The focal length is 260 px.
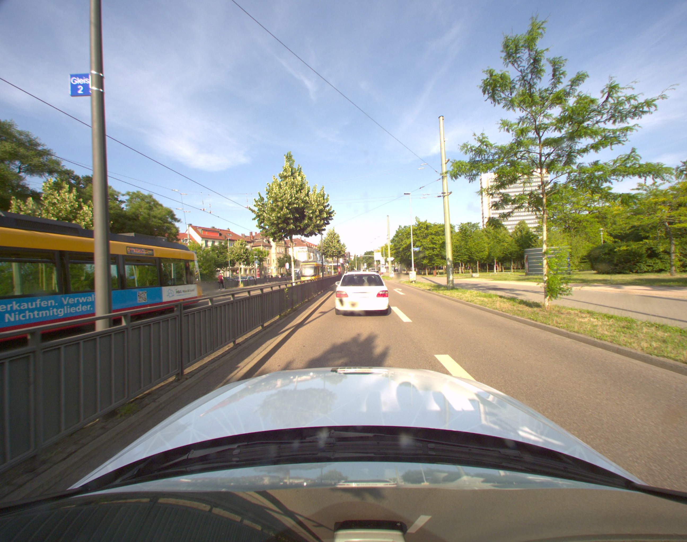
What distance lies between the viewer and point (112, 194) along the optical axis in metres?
2.52

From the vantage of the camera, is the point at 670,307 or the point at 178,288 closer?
the point at 670,307

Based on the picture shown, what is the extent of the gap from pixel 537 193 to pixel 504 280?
14976 millimetres

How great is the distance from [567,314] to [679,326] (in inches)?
74.4

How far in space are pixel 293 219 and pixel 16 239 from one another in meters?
7.64

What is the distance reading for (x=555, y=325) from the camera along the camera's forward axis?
600cm

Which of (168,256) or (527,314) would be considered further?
(168,256)

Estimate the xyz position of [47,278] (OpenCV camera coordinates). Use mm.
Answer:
(-10657, 330, 9091)

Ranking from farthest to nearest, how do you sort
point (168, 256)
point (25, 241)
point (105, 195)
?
point (168, 256) → point (25, 241) → point (105, 195)

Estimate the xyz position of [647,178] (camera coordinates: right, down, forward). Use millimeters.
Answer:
(6215, -1866, 5339)

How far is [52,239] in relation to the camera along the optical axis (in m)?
7.21

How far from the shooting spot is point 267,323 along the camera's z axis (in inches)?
256

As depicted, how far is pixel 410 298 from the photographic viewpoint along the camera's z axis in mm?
13193

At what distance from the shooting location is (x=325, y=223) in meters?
12.0

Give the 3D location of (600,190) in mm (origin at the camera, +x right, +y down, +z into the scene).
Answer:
(7260, -2238, 7397)

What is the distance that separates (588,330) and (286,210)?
962 cm

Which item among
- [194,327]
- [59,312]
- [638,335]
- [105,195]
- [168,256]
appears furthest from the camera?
[168,256]

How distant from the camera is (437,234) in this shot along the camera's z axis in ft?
139

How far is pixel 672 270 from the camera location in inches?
664

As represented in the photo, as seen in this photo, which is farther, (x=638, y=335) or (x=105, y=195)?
(x=638, y=335)

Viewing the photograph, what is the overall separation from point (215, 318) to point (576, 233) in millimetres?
42639

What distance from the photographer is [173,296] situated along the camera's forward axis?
11718 mm

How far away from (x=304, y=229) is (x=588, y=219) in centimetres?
3775
